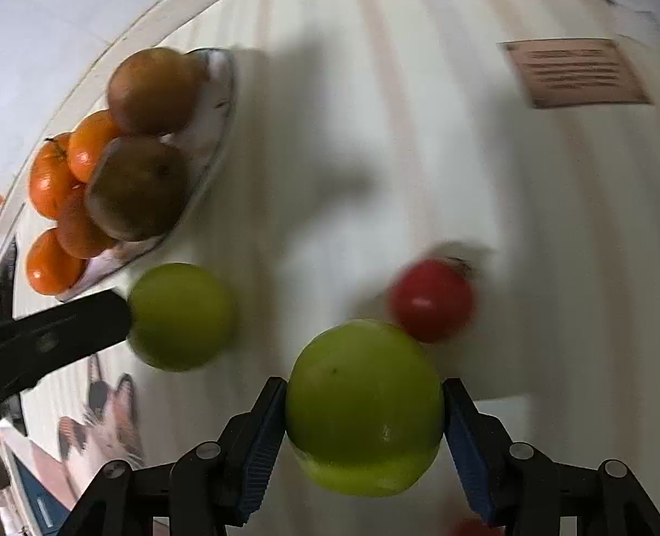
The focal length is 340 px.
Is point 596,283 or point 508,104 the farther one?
point 508,104

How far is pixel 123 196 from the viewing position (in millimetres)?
148

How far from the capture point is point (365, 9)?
0.566 feet

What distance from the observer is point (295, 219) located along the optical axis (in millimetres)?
165

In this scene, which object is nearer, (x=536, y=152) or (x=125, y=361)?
(x=536, y=152)

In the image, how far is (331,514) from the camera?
0.443 ft

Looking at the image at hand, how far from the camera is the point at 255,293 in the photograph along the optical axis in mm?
169

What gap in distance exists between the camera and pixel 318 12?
0.19m

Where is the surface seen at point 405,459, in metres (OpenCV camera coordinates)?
(0.021, 0.054, 0.082)

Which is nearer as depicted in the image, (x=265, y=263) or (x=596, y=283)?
(x=596, y=283)

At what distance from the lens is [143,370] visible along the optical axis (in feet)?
0.67

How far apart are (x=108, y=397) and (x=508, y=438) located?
290mm

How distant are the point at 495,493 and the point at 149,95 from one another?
23.9 cm

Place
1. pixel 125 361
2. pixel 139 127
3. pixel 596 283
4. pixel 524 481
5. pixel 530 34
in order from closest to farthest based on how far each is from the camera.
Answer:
pixel 524 481, pixel 596 283, pixel 530 34, pixel 139 127, pixel 125 361

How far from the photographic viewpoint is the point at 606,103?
10.8cm

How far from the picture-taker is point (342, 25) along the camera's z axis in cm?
17.7

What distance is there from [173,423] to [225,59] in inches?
9.18

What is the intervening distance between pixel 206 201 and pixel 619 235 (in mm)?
218

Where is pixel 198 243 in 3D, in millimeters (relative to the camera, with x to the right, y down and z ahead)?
(-79, -16, 192)

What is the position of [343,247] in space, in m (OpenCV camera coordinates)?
(0.006, -0.009, 0.152)

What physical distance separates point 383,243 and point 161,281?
10.0 cm

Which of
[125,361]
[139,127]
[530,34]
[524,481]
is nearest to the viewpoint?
[524,481]
